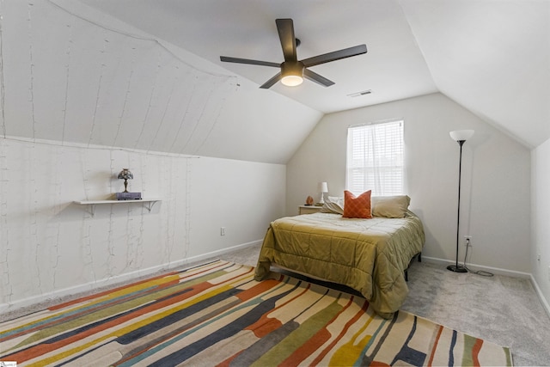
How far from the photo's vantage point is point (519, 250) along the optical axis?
3084 millimetres

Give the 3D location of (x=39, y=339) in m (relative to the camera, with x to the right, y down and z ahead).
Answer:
(-1.68, 1.12, 1.81)

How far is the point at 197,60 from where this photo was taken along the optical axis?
2625 millimetres

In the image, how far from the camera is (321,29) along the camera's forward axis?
2.16 metres

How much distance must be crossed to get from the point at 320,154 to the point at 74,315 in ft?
13.5

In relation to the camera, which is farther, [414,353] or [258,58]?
[258,58]

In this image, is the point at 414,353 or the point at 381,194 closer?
the point at 414,353

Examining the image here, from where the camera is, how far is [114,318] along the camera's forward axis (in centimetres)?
211

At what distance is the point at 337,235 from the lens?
2.48m

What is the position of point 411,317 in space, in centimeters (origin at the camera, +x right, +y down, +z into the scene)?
(113, 111, 210)

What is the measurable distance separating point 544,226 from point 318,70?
272 centimetres

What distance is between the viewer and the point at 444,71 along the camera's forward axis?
2.61 meters

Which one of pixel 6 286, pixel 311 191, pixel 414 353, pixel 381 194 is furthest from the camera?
pixel 311 191

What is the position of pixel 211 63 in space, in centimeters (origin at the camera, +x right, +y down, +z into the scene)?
(-68, -130, 273)

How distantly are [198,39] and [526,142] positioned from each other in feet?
11.8

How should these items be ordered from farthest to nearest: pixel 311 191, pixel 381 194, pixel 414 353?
pixel 311 191
pixel 381 194
pixel 414 353

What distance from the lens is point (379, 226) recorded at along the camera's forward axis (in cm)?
277

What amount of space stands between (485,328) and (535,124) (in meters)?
1.75

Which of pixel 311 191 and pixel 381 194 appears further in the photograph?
pixel 311 191

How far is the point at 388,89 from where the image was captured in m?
3.54

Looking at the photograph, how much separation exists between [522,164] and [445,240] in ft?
4.23

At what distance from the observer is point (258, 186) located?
480cm

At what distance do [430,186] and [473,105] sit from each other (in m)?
1.20
